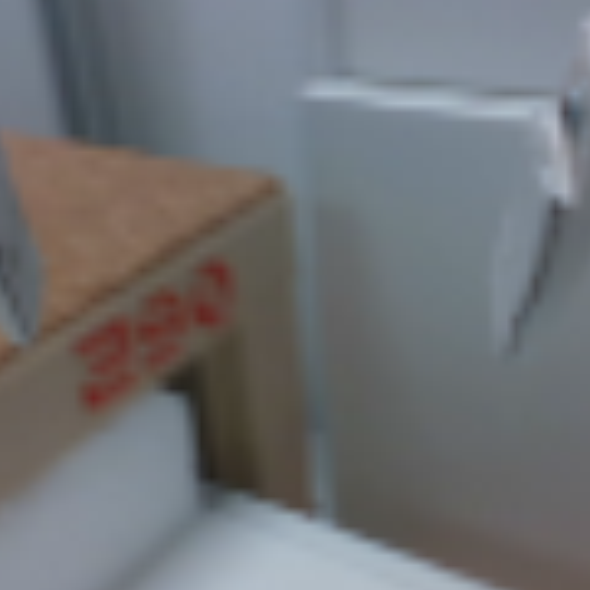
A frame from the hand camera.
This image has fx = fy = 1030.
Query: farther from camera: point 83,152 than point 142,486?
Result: yes
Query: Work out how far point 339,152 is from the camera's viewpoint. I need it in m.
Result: 0.443
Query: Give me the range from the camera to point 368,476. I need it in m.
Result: 0.517
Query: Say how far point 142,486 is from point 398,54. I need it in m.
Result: 0.206
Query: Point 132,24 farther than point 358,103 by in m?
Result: 0.564
